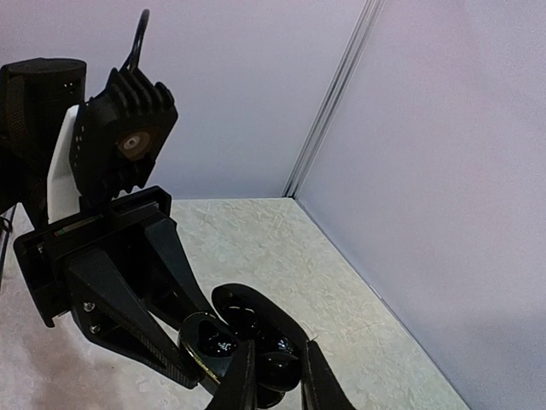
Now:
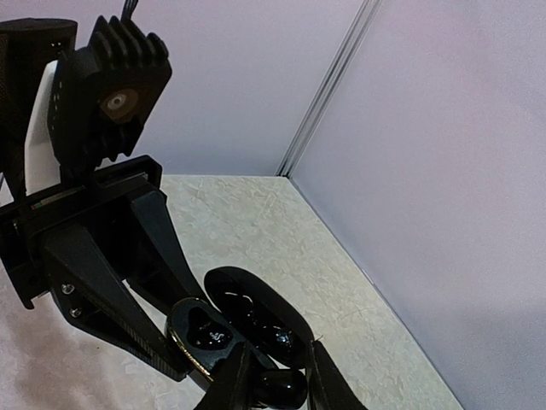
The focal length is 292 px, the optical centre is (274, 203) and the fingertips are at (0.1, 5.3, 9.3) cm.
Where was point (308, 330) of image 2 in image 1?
[304, 336]
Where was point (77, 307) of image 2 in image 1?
[96, 324]
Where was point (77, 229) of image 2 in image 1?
[97, 253]
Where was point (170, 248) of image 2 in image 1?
[181, 269]
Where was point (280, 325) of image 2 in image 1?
[280, 334]
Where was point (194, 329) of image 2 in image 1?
[203, 339]
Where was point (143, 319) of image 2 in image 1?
[158, 332]
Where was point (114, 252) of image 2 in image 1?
[127, 275]
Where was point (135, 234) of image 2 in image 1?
[146, 258]
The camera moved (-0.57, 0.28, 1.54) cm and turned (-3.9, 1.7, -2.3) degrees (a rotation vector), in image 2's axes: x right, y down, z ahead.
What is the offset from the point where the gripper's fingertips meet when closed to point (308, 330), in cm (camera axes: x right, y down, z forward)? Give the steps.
Match in image 1: (304, 336)
Lens distortion: small
With the camera's turn undone = (304, 336) rotated by (3.9, -1.7, 2.3) degrees = (290, 313)
Parallax in x = 290 - 308 = -18 px
Pixels from centre = 290 - 274 = 16 px
Depth = (focal length * move right - pixels from centre * move ahead) / parallax = (292 * (-0.57) - 16 * 1.54) / (-18) = (-166.44 - 24.64) / (-18) = -191.08 / (-18) = 10.6 cm
Right of the camera ~ 1.3 cm
Down from the camera ~ 4.9 cm
Offset = (right, down, depth) - fingertips = (1.3, 4.9, 10.6) - (0.1, 5.3, 9.3) = (1.2, -0.4, 1.3) cm
Between the fingers? maybe
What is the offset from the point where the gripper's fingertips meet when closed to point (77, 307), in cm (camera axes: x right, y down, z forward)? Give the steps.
Match in image 1: (96, 324)
Lens distortion: too large to triangulate
Depth by eye ~ 11.3 cm
Right of the camera ~ -9.6 cm
Down from the camera ~ 5.0 cm
Offset = (right, down, depth) - fingertips = (-9.6, 5.0, 11.3) - (0.1, 5.3, 9.3) = (-9.7, -0.3, 2.0) cm
Between the fingers? no
